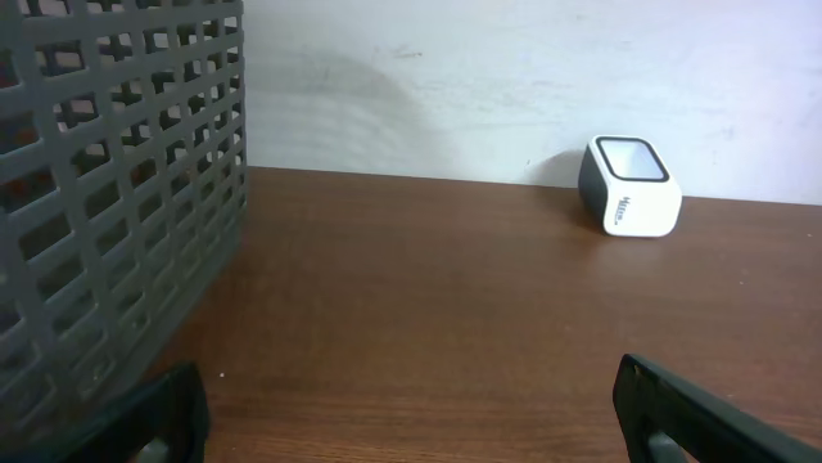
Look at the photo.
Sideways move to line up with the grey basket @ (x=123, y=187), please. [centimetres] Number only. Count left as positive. 16.3
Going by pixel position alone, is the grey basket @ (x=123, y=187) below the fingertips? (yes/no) no
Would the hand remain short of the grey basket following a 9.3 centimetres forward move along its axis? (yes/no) yes
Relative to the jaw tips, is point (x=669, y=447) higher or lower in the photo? lower
